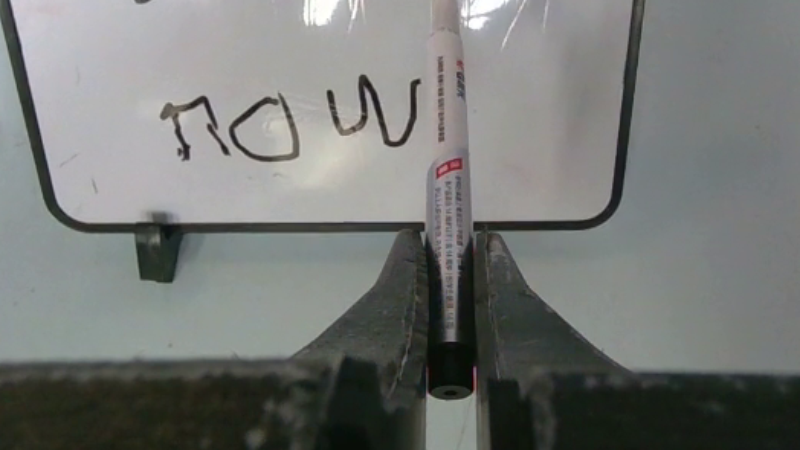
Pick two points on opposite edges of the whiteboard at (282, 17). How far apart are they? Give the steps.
Physical size ~ 29.5 cm
Edges: (2, 17), (640, 17)
Size in pixels = 640 - 2 = 638 px
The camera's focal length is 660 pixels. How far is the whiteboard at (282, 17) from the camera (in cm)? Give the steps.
Distance = focal length * physical size / size in pixels = 660 * 29.5 / 638 = 30.5 cm
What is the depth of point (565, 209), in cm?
34.4
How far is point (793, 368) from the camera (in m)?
0.344
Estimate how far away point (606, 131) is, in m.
0.328
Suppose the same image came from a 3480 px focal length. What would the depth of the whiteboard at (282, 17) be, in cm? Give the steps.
Distance = focal length * physical size / size in pixels = 3480 * 29.5 / 638 = 160.9 cm
